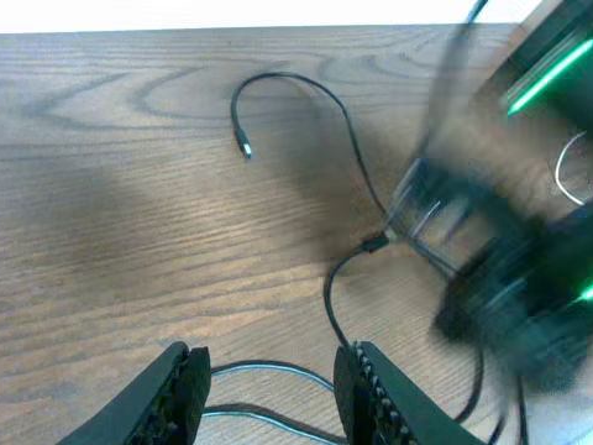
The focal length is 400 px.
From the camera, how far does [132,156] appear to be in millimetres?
367

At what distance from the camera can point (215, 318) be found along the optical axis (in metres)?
0.33

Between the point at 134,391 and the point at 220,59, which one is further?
the point at 220,59

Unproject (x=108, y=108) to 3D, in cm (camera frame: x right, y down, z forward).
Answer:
(-18.4, -11.1, 38.0)

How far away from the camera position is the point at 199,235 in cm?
35.8

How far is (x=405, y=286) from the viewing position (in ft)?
1.38

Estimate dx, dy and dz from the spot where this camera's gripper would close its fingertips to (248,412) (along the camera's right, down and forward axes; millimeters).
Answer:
(-30, 113, 213)

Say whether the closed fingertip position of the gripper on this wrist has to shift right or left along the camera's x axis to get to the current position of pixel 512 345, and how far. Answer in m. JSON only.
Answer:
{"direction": "right", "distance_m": 0.106}

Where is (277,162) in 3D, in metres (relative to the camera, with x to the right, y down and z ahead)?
(-0.021, -0.064, 0.430)

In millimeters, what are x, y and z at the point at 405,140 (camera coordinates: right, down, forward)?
(141, -106, 528)

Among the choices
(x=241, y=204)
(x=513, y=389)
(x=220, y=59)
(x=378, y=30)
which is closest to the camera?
(x=241, y=204)

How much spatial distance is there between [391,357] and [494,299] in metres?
0.20

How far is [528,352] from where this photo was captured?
18.8cm

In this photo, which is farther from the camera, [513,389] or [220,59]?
[220,59]

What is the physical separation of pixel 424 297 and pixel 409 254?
48mm

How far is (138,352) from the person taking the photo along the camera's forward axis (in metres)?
0.30

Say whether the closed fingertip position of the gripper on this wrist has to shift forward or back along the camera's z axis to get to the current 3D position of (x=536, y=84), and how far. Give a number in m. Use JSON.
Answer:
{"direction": "forward", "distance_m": 0.054}

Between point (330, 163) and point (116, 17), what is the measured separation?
0.28m

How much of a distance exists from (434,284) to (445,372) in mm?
89

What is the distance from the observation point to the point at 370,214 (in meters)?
0.45

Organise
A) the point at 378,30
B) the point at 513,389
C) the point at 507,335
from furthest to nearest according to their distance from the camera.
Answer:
1. the point at 378,30
2. the point at 513,389
3. the point at 507,335

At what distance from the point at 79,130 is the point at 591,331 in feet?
1.30

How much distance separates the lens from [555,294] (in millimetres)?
188

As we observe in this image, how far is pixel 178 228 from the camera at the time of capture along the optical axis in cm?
35.3

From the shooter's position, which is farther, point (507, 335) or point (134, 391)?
point (507, 335)

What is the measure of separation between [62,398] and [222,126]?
28.6cm

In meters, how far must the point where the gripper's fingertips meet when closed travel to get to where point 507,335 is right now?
0.14
